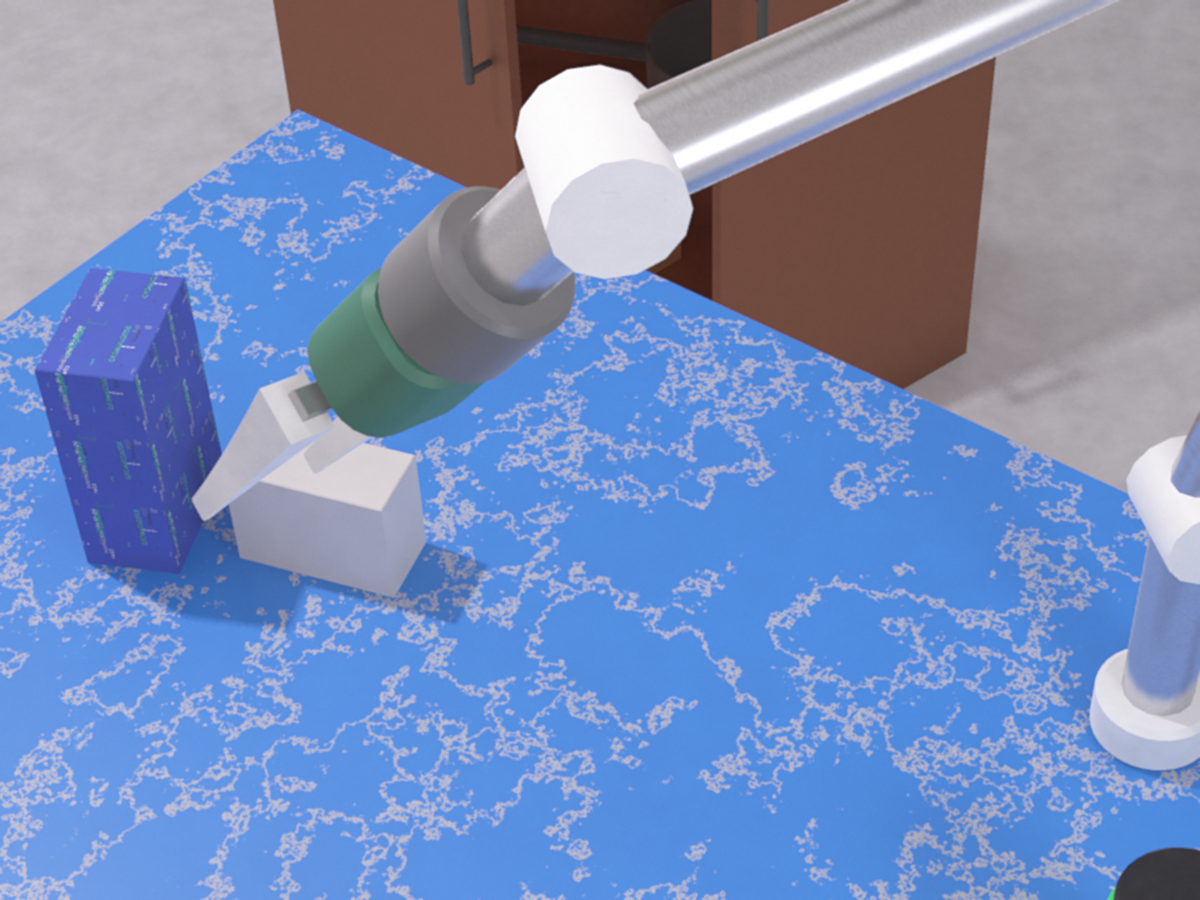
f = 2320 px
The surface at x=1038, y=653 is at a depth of 1.41 m.
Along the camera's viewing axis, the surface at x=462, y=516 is 1.51 m out.
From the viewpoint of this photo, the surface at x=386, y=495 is 1.42 m away.
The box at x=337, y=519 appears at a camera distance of 1.43 m.
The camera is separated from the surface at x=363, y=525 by 1.43 m.
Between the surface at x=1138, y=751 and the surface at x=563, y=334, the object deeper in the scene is the surface at x=563, y=334.
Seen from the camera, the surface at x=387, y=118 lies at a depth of 2.62 m.
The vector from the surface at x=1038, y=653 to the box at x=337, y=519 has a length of 0.44 m.
